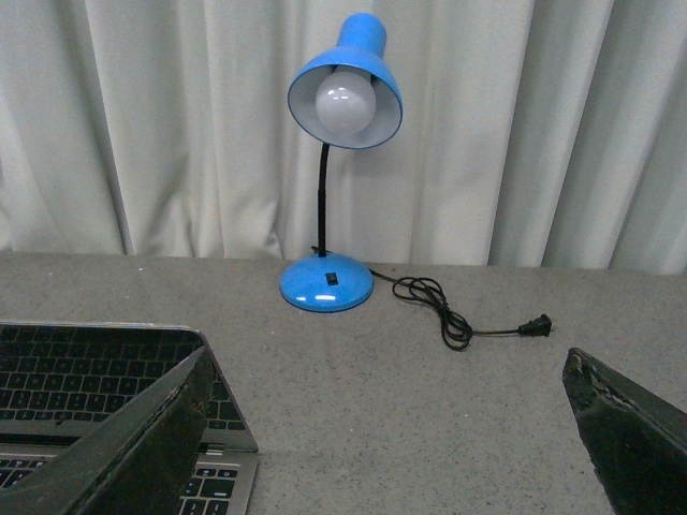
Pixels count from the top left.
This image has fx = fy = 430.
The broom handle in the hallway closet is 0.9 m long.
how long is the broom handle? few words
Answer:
0.9 m long
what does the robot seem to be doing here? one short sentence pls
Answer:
It seems to be reaching toward things on a desk, though the exact goal isn't clear.
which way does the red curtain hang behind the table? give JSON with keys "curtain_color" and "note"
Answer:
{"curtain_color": "white", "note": "the curtain isn't red, it's white or off-white and hangs straight down in vertical folds"}
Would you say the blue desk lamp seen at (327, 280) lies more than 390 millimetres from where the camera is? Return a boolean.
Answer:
True
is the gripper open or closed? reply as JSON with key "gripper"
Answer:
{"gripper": "open"}
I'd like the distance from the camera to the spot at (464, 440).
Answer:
413 millimetres, roughly.
